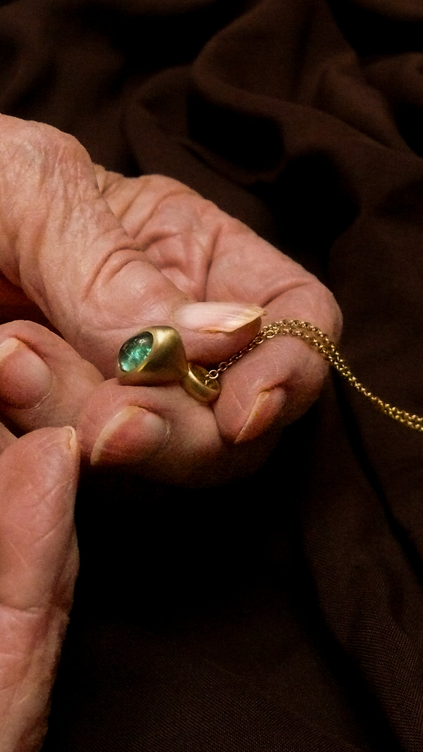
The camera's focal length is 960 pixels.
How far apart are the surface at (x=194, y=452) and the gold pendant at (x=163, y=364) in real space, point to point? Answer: 1.8 centimeters
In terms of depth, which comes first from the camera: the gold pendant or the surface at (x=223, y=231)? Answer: the gold pendant
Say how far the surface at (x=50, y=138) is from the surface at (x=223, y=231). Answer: 5.2 centimeters
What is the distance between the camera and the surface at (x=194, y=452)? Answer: 16.8 centimeters
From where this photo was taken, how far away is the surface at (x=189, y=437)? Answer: 16.6 centimeters
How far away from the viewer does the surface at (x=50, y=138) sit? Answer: 18.0 centimeters
